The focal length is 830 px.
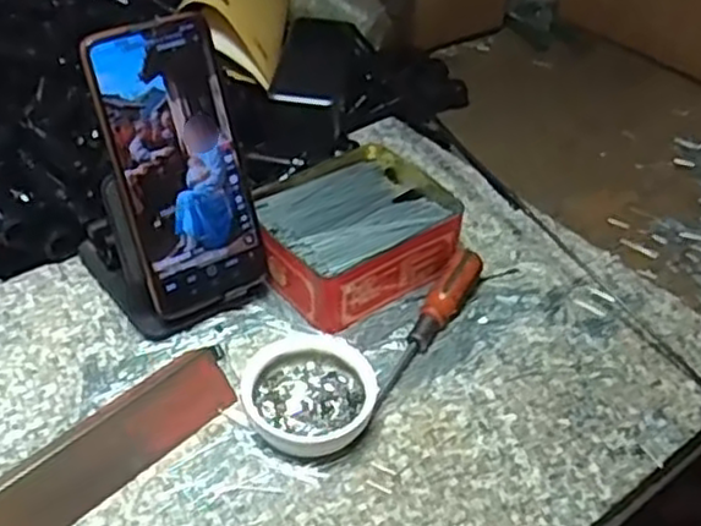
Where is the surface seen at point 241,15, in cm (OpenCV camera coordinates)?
(-8.5, -19.4, 64.6)

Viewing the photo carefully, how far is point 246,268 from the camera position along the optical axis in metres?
0.525

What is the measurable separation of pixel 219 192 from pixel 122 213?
6.0 centimetres

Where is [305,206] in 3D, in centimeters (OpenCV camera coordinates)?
(-3.1, -3.8, 55.8)

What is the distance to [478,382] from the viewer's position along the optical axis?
0.498 meters

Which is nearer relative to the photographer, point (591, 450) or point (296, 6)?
point (591, 450)

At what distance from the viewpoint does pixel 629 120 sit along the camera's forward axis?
78.9 cm

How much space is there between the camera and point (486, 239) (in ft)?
1.979

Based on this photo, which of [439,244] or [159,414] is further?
[439,244]

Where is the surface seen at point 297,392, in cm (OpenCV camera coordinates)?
(-3.0, 7.4, 47.5)

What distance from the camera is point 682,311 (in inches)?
21.77

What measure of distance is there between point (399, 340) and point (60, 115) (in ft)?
0.973

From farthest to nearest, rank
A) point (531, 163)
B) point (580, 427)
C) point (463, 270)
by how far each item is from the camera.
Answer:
point (531, 163) → point (463, 270) → point (580, 427)

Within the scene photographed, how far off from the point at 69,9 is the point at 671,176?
51.9 centimetres

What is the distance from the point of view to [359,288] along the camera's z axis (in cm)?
52.1

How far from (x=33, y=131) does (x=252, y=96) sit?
163mm

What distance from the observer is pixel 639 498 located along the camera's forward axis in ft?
1.484

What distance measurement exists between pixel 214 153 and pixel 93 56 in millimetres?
90

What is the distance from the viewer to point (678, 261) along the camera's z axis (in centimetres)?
63.1

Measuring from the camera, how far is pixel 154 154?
1.556 feet

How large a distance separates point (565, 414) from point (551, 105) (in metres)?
0.409

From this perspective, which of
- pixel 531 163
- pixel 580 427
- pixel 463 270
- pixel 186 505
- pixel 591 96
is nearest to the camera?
pixel 186 505

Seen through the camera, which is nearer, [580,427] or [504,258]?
[580,427]
